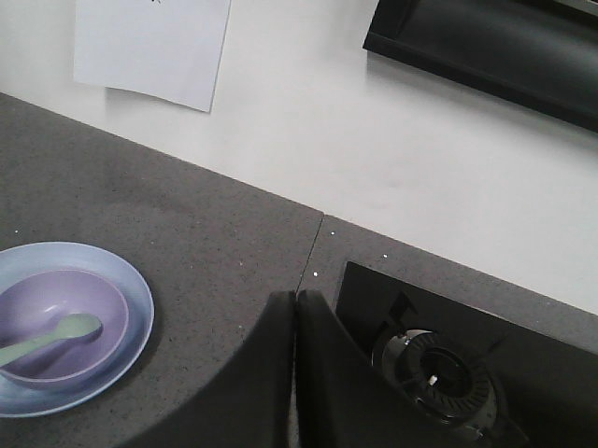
Q: How far is the spot at column 560, row 385 from me, looking through this camera? Use centimetres.
A: 61.2 centimetres
Q: what is distance between the spot at column 552, row 399 and the spot at column 560, row 385
Use centimetres.
A: 3.0 centimetres
Q: Find the real distance, not the image one, between the spot at column 569, row 127 and the spot at column 120, row 415. Use centimetres.
A: 64.3 centimetres
Q: Tell me the distance from the viewpoint to the spot at column 212, row 357. Use centimetres.
A: 53.7 centimetres
Q: Is the spot at column 40, row 182 set back farther from the camera than the spot at column 552, row 399? Return a boolean.
A: True
Q: Please report the distance between the lens and the spot at column 569, row 127. Use centimetres.
A: 62.9 centimetres
Q: camera to the spot at column 551, row 249 distance pls
Use centimetres.
A: 73.1 centimetres
Q: Estimate how far the spot at column 551, row 249 lies from the spot at column 212, row 357 in the physical scene. Use centimetres.
A: 53.9 centimetres
